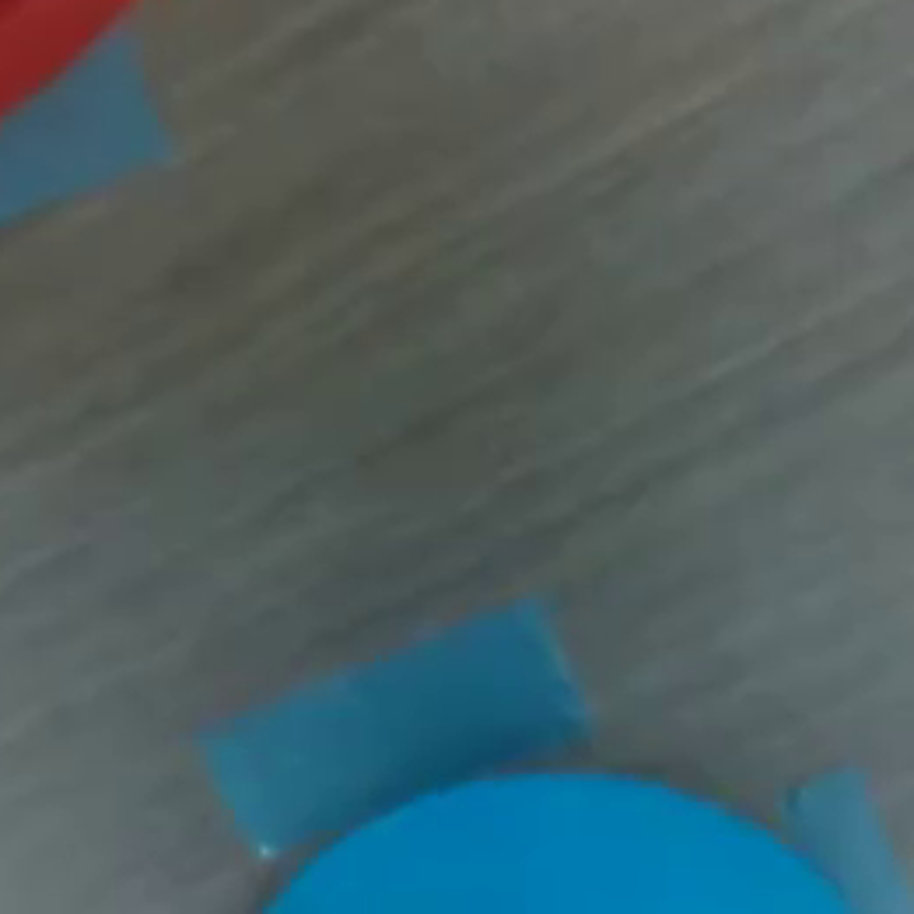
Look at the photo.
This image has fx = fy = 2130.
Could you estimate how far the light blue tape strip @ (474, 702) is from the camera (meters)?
around 0.252 m
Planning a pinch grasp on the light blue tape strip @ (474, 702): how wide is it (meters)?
around 0.017 m
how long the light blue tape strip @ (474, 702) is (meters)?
around 0.043 m
